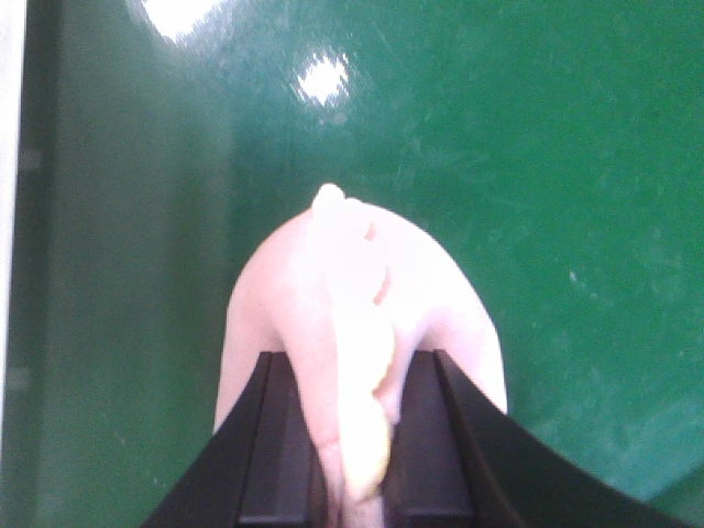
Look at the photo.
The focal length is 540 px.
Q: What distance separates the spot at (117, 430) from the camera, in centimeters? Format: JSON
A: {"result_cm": 17.9}
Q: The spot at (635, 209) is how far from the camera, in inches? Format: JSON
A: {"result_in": 7.2}
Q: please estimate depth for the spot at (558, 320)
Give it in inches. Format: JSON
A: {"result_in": 7.2}
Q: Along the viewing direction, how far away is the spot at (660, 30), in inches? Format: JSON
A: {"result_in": 7.2}
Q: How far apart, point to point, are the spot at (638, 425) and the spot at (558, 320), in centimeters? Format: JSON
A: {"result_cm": 4.3}
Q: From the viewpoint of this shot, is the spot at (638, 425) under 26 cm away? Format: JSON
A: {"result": true}
